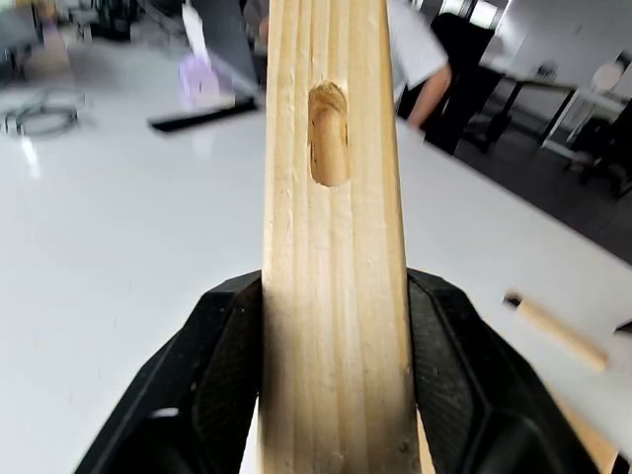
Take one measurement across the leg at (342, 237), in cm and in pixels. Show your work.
Actual span: about 4.0 cm
Edges: (264, 237), (402, 237)
Apparent span = 402 - 264 = 138 px
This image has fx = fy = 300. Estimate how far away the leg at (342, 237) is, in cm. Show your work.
Depth = focal length * actual span / apparent span = 300 * 4.0 / 138 = 8.7 cm
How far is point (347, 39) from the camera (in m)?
0.100
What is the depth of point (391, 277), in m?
0.082
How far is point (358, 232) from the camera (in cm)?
8.6
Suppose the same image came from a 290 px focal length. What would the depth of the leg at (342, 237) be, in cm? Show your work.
Depth = focal length * actual span / apparent span = 290 * 4.0 / 138 = 8.4 cm
